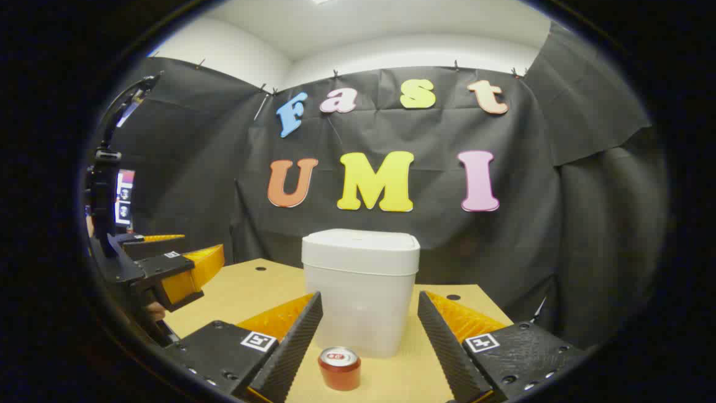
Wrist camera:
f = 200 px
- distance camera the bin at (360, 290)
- 28.3 centimeters
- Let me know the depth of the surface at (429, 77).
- 86.9 centimeters
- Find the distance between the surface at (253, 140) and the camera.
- 111.9 centimeters
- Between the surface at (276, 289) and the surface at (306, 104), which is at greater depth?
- the surface at (306, 104)
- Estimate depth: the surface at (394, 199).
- 84.9 centimeters
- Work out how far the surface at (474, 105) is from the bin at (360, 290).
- 103.1 centimeters
